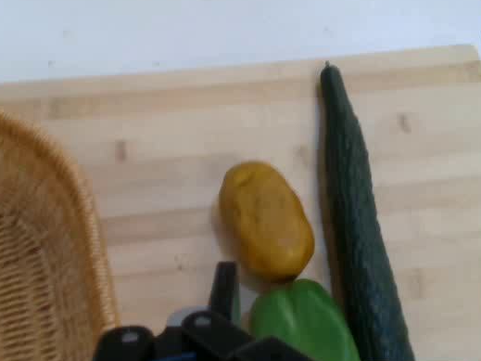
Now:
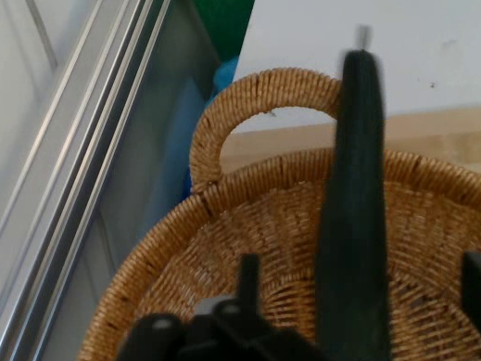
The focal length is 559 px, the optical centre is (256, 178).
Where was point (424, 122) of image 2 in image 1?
[30, 90]
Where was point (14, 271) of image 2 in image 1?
out of view
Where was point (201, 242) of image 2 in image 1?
out of view
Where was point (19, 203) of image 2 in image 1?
out of view
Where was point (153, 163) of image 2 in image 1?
out of view
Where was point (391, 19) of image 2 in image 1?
[25, 9]
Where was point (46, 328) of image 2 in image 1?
out of view
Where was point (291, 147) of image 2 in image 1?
out of view
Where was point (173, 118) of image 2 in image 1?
out of view
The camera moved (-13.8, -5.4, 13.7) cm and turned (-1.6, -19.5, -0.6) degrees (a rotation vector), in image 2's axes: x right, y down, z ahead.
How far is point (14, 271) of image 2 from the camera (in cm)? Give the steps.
Match in image 1: out of view, so can't triangulate
Estimated depth ~ 46.2 cm
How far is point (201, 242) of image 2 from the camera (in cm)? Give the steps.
Match in image 1: out of view, so can't triangulate
Estimated depth ~ 34.1 cm
